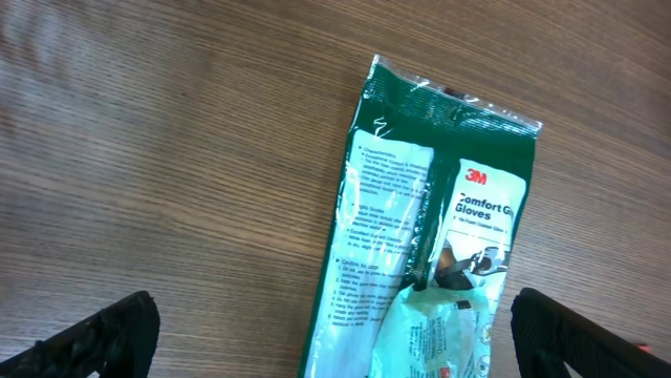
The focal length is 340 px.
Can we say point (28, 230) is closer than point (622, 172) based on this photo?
Yes

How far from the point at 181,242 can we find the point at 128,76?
0.093 m

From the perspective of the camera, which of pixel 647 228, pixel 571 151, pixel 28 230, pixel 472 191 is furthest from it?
pixel 647 228

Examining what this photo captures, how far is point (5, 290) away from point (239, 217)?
4.59 inches

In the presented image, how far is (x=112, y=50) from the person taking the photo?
0.583ft

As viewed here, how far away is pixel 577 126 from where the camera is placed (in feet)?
0.849

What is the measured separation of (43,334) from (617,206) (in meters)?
0.392

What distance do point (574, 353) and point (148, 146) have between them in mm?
197

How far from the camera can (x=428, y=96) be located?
21.0cm

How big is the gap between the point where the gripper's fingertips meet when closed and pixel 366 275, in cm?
10.6

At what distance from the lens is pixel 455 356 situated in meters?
0.185

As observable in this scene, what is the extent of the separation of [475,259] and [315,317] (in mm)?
109

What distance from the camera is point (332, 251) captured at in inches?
7.68

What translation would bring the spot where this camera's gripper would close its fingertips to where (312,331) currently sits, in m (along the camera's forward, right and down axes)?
(0.100, -0.013, 0.047)

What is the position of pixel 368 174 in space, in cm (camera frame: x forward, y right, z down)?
(19.9, 1.8, -0.9)

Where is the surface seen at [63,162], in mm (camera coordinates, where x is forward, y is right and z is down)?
(172, -141, -14)

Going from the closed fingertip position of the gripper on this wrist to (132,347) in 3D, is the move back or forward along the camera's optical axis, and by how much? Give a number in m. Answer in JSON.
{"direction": "back", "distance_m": 0.018}

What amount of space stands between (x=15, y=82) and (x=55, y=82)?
0.017 metres

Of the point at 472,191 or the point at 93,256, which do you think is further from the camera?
the point at 472,191

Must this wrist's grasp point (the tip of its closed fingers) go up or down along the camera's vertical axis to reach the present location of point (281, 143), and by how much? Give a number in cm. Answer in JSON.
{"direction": "up", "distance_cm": 6.1}

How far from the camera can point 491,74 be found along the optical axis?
0.781 feet

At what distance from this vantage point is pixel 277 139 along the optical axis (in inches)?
7.89

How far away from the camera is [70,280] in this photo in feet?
0.571

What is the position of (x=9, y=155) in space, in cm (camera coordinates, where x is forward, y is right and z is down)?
(16.7, -16.2, -1.7)

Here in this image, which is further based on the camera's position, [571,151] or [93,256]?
[571,151]

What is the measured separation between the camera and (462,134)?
21.5 cm

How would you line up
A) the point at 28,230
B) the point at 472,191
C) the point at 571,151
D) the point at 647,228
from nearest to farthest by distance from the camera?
1. the point at 28,230
2. the point at 472,191
3. the point at 571,151
4. the point at 647,228
